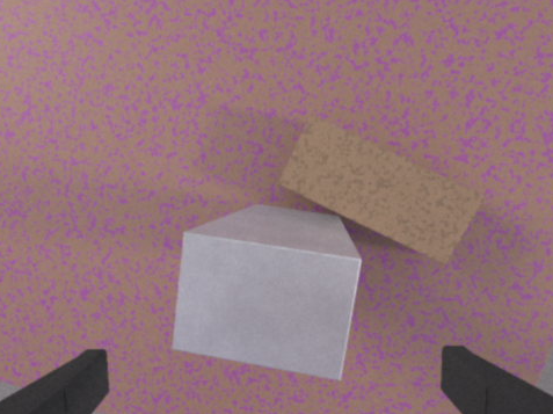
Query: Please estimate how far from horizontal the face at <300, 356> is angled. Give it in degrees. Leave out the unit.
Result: 0
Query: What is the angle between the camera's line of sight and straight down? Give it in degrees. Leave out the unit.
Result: 7
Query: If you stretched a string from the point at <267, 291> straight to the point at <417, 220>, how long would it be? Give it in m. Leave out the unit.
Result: 0.198
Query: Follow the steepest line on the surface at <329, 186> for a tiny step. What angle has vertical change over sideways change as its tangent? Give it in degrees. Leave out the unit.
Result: 0
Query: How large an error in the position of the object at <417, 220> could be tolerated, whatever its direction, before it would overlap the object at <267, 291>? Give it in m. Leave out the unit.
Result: 0.005
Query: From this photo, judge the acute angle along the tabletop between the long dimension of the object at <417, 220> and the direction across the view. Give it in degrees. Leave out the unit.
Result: 26
